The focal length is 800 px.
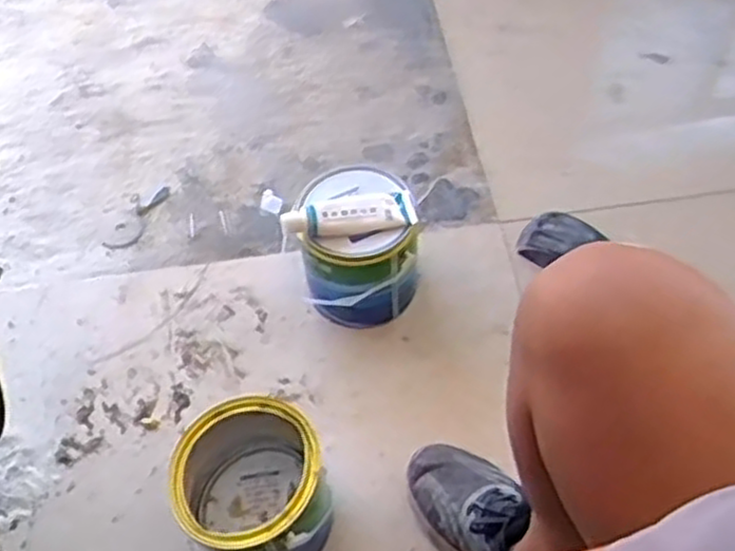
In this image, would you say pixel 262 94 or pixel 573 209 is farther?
pixel 262 94

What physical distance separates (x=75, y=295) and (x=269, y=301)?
0.281 m

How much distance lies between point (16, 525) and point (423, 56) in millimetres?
936

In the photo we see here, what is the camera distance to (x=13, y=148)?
50.74 inches

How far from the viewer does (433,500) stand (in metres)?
0.887

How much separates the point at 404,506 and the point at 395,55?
2.566ft

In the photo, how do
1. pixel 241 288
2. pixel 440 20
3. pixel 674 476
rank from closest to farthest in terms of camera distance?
pixel 674 476, pixel 241 288, pixel 440 20

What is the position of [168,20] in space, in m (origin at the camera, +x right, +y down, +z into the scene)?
(-0.369, -0.473, 1.448)

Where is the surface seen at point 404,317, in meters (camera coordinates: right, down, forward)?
(0.050, 0.055, 1.071)

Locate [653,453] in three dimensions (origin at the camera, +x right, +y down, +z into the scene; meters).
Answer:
(0.168, 0.104, 0.476)

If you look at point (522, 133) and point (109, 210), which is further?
point (522, 133)

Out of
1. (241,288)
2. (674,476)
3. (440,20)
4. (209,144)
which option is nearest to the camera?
(674,476)

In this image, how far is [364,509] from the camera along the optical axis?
926 mm

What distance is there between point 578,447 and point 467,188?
74.8 centimetres

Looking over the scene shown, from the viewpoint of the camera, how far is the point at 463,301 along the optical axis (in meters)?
1.095

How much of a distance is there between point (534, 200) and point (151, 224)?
572 mm

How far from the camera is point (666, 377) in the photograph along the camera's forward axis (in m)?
0.460

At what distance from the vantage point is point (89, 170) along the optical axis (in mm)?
1242

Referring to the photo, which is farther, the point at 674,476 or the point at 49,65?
the point at 49,65

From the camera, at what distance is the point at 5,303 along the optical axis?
111.7cm

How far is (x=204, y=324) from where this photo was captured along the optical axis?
1.068 meters

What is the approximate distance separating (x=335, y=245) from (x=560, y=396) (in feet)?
1.645

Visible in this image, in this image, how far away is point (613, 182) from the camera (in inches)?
46.02
